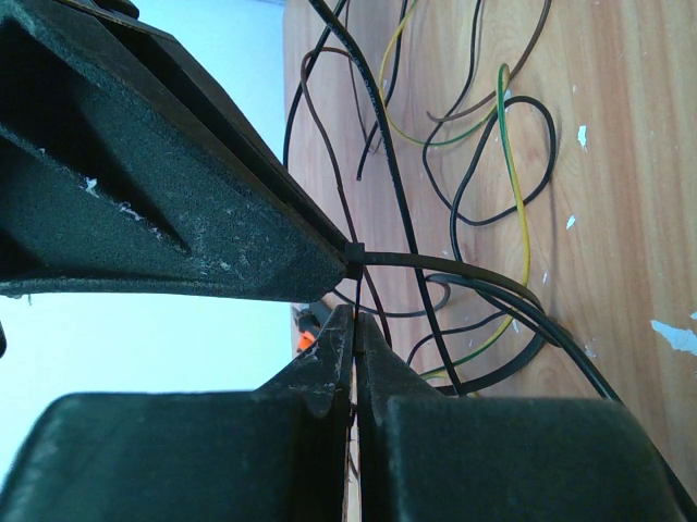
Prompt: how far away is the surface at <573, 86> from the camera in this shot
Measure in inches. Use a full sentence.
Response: The surface at <573, 86> appears at a camera distance of 5.2 in.

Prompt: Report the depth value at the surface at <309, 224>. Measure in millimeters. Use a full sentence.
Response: The surface at <309, 224> has a depth from the camera of 109 mm.

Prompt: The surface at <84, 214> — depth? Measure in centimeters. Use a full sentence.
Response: Measured from the camera, the surface at <84, 214> is 9.8 cm away.

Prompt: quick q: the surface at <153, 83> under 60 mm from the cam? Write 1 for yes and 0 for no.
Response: 0

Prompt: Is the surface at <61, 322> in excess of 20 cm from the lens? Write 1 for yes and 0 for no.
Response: 1

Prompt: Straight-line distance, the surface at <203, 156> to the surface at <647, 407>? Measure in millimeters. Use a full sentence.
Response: The distance of the surface at <203, 156> from the surface at <647, 407> is about 126 mm.

